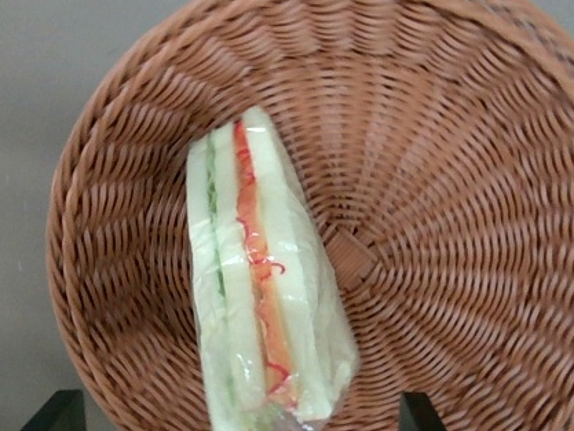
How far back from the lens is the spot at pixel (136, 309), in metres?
It's roughly 0.302m from the lens.

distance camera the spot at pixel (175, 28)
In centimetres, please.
The camera is 23.1cm from the spot at pixel (175, 28).

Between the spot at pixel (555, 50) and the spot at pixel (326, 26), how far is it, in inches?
About 3.9in, straight-line.

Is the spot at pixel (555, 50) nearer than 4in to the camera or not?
no

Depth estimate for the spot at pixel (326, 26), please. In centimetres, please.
It's 25.0cm away.

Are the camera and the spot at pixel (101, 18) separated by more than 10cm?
yes

